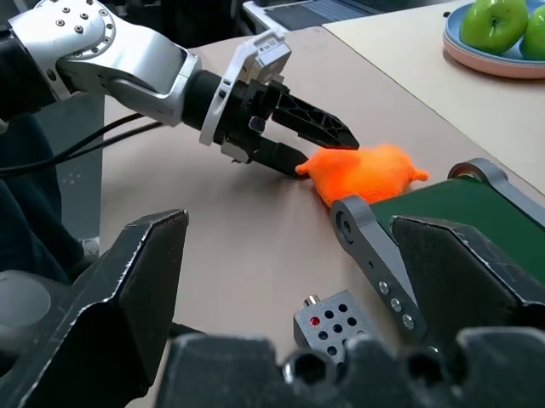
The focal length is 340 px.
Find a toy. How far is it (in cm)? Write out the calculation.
Location: (377, 173)
Endpoints: (312, 178), (418, 170)
Size in the image = √((418 − 312)² + (178 − 170)²) = 106 px
Real size ≈ 9.1 cm
Distance from the camera = focal length × real size ÷ size in the image = 340 × 9.1 ÷ 106 = 29.2 cm
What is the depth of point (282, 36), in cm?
28.8
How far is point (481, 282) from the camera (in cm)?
6.6
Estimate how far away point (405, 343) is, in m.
0.211
